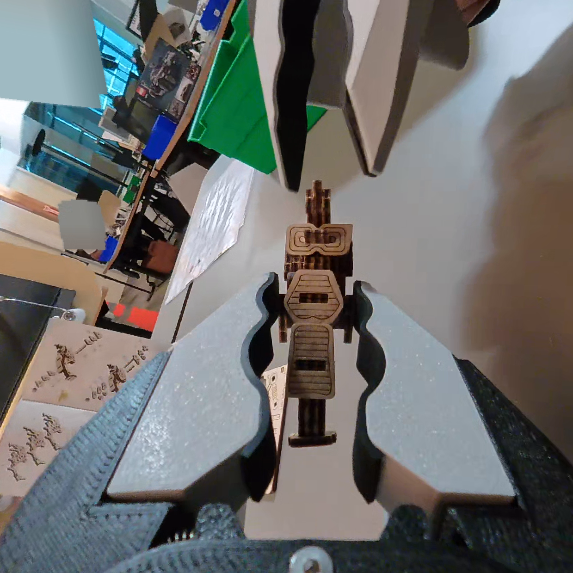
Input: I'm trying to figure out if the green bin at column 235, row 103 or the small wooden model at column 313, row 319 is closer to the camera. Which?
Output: The small wooden model.
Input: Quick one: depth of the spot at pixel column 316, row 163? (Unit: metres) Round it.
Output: Approximately 0.39 metres.
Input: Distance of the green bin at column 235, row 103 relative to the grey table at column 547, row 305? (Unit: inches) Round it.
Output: Approximately 15 inches.
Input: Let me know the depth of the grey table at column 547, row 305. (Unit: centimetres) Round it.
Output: Approximately 14 centimetres.
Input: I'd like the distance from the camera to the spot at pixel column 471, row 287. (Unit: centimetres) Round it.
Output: Approximately 17 centimetres.
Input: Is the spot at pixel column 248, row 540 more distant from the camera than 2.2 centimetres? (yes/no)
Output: Yes.
